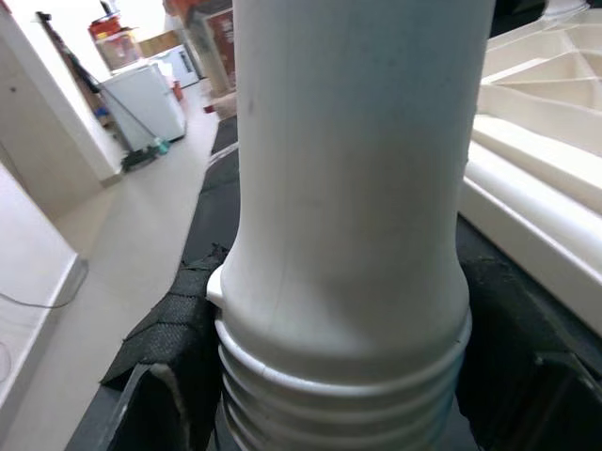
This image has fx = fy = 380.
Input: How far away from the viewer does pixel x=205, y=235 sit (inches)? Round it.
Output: Approximately 17 inches.
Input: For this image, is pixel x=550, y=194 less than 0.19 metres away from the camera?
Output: No.
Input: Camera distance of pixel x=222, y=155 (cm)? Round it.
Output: 63 centimetres, roughly.
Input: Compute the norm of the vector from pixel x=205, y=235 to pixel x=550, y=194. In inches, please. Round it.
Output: 13 inches
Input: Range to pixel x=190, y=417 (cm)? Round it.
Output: It's roughly 6 centimetres from the lens.
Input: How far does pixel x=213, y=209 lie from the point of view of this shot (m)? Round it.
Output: It's roughly 0.48 metres from the lens.
